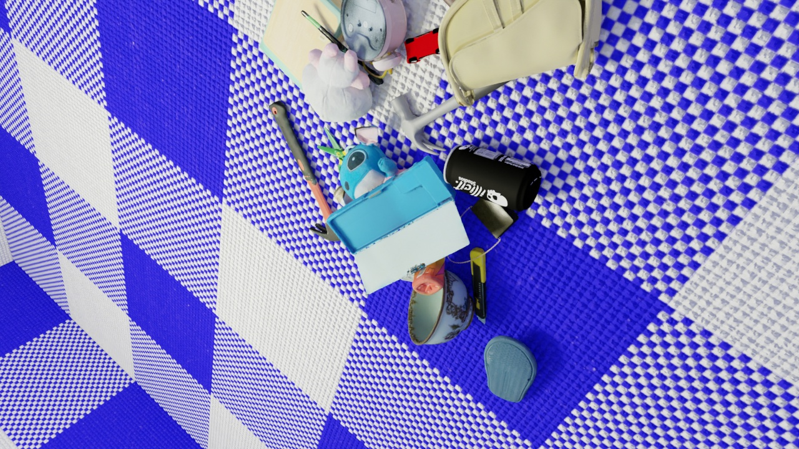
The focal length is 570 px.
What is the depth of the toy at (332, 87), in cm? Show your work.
Opposite edges: (332, 43), (332, 122)
Physical size ≈ 14.2 cm
Apparent size = 122 - 43 = 79 px
Depth = focal length * physical size / apparent size = 570 * 14.2 / 79 = 102.5 cm
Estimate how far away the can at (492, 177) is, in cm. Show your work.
Opposite edges: (446, 160), (538, 193)
Physical size ≈ 16.2 cm
Apparent size = sqrt((538 - 446)^2 + (193 - 160)^2) = 98 px
Depth = focal length * physical size / apparent size = 570 * 16.2 / 98 = 94.2 cm
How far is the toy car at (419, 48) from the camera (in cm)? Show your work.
Opposite edges: (438, 28), (407, 62)
Physical size ≈ 7.6 cm
Apparent size = sqrt((438 - 407)^2 + (62 - 28)^2) = 46 px
Depth = focal length * physical size / apparent size = 570 * 7.6 / 46 = 94.2 cm
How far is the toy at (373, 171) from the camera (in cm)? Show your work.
Opposite edges: (335, 198), (394, 161)
Physical size ≈ 13.3 cm
Apparent size = sqrt((394 - 335)^2 + (198 - 161)^2) = 70 px
Depth = focal length * physical size / apparent size = 570 * 13.3 / 70 = 108.3 cm
